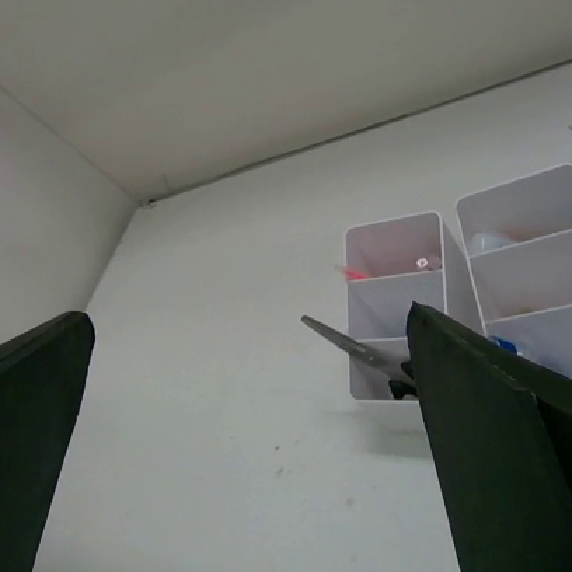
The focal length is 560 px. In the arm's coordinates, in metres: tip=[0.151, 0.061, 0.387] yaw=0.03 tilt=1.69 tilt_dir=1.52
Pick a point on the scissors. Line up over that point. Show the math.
Scissors: pixel (351, 342)
Going straight down, the gripper lands: below the picture
Gap right in the picture ~ -0.094 m
Gap up in the picture ~ 0.211 m
Picture right, in the arm's axes = (cos(yaw), sin(yaw)) = (cos(0.03), sin(0.03)) = (1.000, 0.030)
Picture up, in the arm's axes = (-sin(yaw), cos(yaw)) = (-0.030, 1.000)
Move = gap right * picture right + gap up * picture up = -0.094 * (1.000, 0.030) + 0.211 * (-0.030, 1.000) = (-0.100, 0.208) m
Target = tip + move = (0.151, 0.061) + (-0.100, 0.208) = (0.051, 0.269) m
Length of the move = sqrt((-0.100)**2 + 0.208**2) = 0.231 m
Lined up before moving (within 0.02 m)? 0.231 >= 0.02, so no
